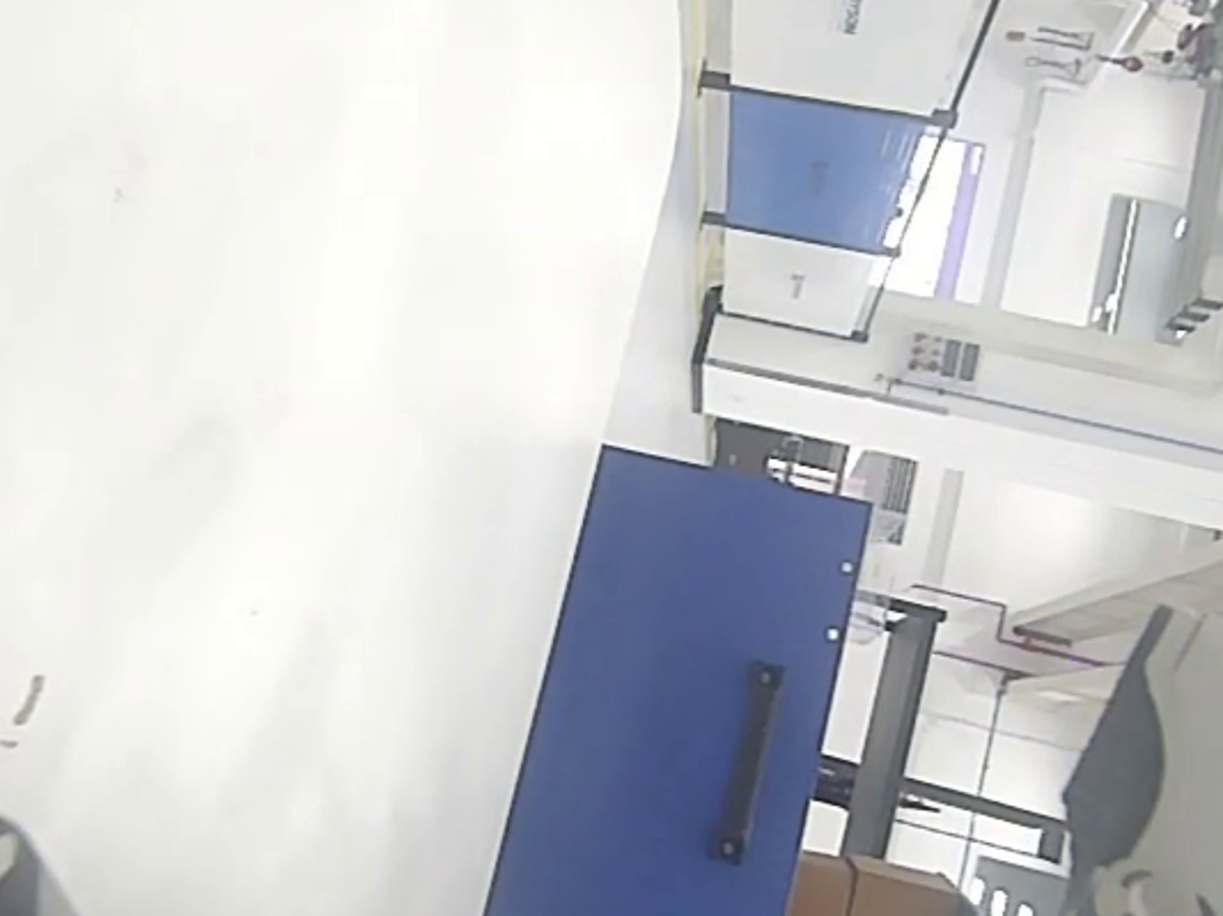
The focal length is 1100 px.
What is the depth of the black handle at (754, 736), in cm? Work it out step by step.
Physical size ≈ 14.0 cm
Edges: (727, 862), (771, 663)
Size in the image = √((771 − 727)² + (862 − 663)²) = 204 px
Depth = focal length × physical size ÷ size in the image = 1100 × 14.0 ÷ 204 = 75.5 cm
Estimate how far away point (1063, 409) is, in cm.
604.7
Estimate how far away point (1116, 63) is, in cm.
624.7
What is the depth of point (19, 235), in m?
0.143
